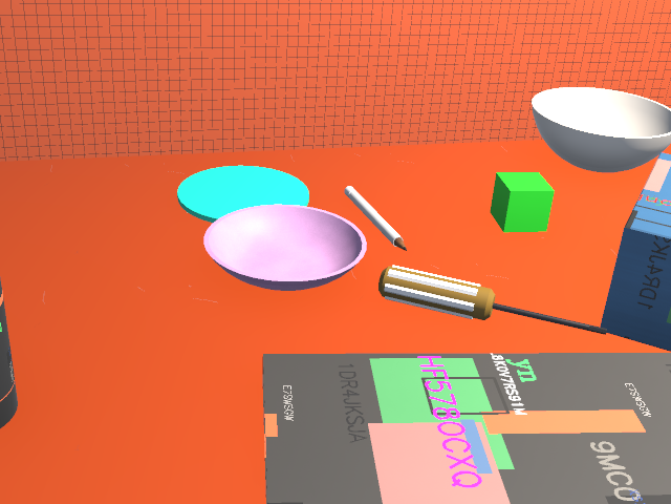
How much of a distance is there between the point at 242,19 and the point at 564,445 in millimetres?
664

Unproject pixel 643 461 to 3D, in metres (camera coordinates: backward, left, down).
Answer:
(-0.414, -0.144, 0.098)

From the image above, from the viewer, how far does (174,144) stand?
1.000m

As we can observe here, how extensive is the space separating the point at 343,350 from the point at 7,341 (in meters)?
0.180

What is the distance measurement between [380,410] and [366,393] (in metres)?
0.014

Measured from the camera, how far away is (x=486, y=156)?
0.769m

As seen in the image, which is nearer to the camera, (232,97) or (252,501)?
(252,501)

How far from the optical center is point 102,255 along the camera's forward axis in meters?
0.580

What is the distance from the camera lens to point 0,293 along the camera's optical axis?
40.9cm

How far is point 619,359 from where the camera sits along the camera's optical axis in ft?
1.595

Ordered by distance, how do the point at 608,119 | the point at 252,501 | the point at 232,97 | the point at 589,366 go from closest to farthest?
the point at 252,501, the point at 589,366, the point at 608,119, the point at 232,97

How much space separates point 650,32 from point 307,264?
70.1cm

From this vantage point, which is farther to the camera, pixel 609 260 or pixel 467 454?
pixel 609 260

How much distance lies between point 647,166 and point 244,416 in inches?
18.94

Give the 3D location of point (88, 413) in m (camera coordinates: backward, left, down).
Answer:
(-0.442, 0.123, 0.080)

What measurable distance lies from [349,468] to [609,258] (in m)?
0.302

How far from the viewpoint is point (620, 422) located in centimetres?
43.8

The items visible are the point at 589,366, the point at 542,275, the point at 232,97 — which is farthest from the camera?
the point at 232,97

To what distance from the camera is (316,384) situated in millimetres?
450

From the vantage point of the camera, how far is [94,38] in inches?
36.31

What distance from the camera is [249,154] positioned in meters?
0.742

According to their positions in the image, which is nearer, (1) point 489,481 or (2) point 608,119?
(1) point 489,481

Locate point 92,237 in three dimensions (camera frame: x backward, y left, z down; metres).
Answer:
(-0.600, 0.164, -0.010)
